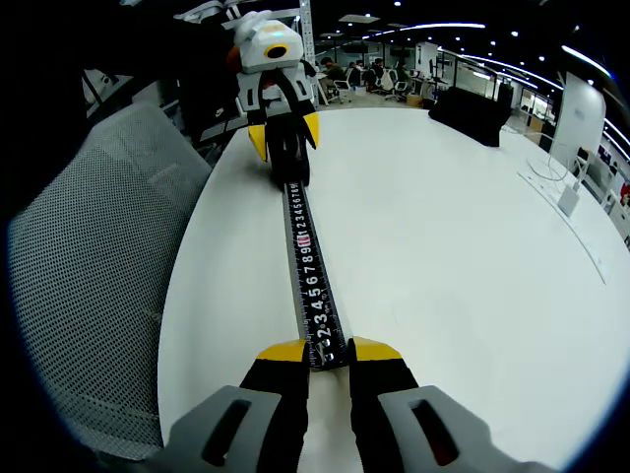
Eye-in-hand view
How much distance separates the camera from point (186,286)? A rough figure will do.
Roughly 17 cm from the viewpoint.
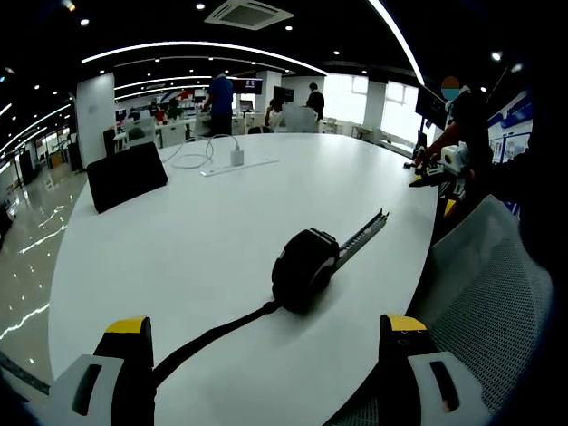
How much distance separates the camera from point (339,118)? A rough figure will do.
Roughly 544 cm from the viewpoint.
